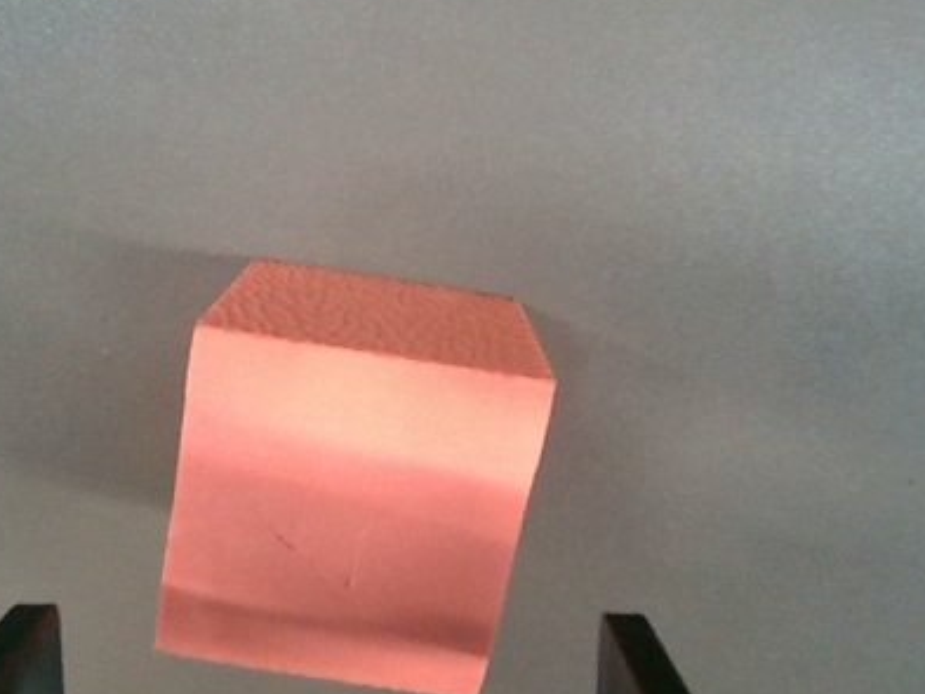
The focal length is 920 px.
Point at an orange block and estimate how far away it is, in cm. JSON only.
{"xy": [368, 410], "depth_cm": 15.0}
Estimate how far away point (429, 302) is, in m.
0.190
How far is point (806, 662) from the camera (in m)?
0.224
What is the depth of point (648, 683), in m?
0.126
